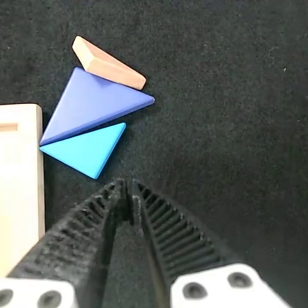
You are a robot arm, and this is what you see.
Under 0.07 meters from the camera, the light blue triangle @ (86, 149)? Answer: Nope
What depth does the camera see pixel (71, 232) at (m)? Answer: 0.098 meters
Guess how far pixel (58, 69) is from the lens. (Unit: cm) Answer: 17.5 centimeters
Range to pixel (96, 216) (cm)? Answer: 10.7 centimeters
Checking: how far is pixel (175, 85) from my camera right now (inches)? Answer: 6.9 inches
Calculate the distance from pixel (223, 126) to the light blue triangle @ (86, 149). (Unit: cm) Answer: 8.0 centimeters
